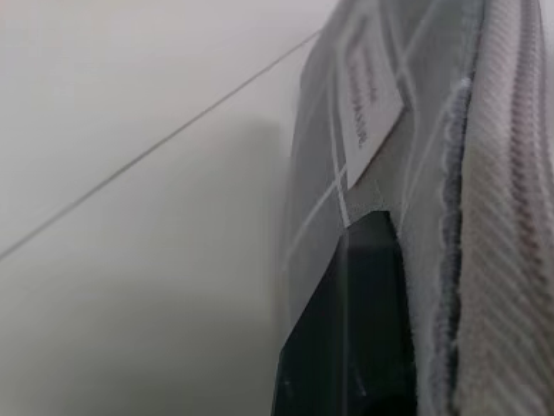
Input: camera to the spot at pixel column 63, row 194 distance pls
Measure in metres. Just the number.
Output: 0.25
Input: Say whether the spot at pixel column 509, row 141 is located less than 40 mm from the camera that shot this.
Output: no
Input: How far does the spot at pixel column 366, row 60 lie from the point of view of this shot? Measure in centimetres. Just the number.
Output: 12
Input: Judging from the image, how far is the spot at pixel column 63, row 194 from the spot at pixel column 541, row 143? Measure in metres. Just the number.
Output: 0.22
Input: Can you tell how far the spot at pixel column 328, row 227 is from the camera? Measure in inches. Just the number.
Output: 5
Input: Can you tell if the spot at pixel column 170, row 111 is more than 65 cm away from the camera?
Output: no
